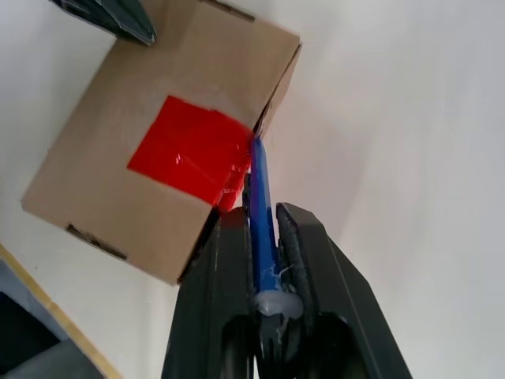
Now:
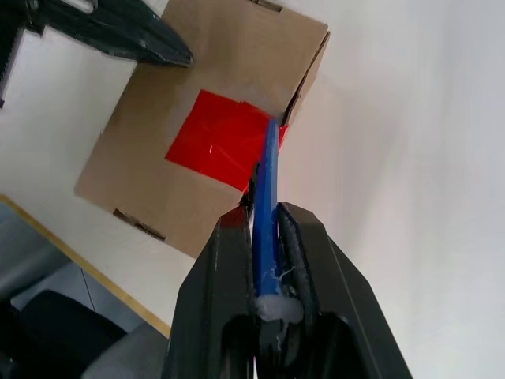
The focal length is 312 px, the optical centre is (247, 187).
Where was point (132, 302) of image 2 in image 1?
[57, 312]
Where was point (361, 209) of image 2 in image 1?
hidden
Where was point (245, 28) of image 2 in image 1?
[220, 36]
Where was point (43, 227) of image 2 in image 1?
out of view
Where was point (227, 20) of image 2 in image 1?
[204, 26]
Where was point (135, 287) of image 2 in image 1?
[63, 295]
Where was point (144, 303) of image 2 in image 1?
[70, 315]
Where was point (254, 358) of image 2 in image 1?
on the gripper
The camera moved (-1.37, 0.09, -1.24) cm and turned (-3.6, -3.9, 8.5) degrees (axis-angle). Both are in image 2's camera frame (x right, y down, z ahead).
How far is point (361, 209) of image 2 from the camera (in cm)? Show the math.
In image 1: hidden, so can't triangulate
Depth by eye ≈ 21.9 cm
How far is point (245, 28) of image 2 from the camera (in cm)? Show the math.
In image 1: (220, 36)
Lens distortion: small
With the camera's turn undone = (220, 36) rotated by (3.6, 3.9, -8.5) degrees = (217, 16)
Disparity in x = 217 − 245 = -28 px
Pixels from centre = 217 − 247 = -30 px
Depth = (focal length × move right − pixels from centre × move ahead) ÷ disparity = (312 × (-1.37) − (-30) × (-1.24)) ÷ (-28) = (-427.44 − 37.2) ÷ (-28) = -464.64 ÷ (-28) = 16.6 cm
